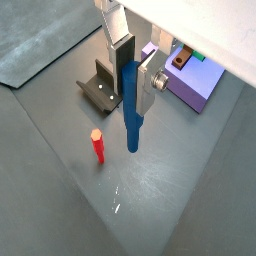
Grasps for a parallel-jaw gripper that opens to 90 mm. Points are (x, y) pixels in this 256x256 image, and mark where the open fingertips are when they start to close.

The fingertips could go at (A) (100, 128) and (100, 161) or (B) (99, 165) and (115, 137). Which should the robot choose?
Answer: A

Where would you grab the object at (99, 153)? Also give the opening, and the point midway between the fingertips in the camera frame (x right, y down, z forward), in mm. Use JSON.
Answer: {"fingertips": [[88, 148], [107, 140]], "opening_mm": 43, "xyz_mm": [-60, 28, 349]}

